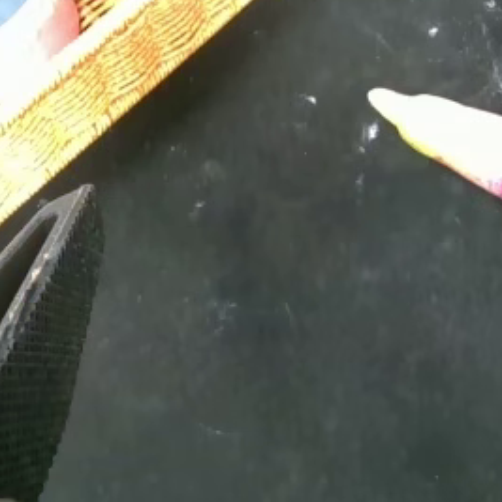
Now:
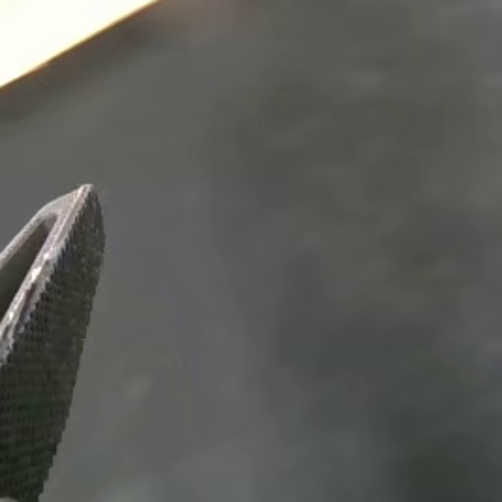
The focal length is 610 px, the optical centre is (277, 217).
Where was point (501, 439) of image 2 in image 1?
out of view
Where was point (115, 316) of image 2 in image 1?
out of view
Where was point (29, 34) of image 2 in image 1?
out of view
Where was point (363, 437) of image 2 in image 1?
out of view
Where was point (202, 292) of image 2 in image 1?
out of view
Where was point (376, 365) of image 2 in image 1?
out of view
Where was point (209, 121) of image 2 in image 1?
hidden
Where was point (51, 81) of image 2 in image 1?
out of view
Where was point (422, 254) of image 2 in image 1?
out of view
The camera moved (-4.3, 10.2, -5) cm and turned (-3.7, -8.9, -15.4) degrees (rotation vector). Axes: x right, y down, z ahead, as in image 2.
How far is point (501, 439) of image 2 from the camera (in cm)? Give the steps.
Match in image 1: out of view, so can't triangulate
Depth by eye ≈ 29.5 cm
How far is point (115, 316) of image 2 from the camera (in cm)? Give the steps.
Match in image 1: out of view, so can't triangulate
Depth by eye ≈ 32.6 cm
